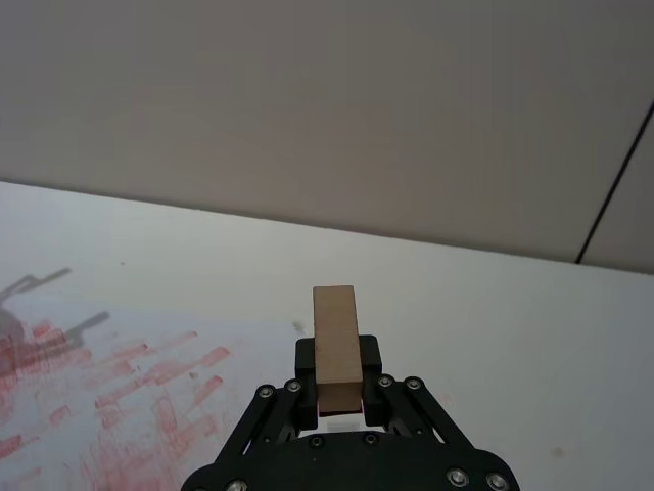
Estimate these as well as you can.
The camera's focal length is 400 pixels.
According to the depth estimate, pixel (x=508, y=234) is 46.0 cm from the camera.
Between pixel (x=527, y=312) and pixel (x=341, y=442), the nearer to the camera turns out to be pixel (x=341, y=442).
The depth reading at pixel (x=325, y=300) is 16.7 cm.
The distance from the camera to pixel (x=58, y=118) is 46.5 cm.
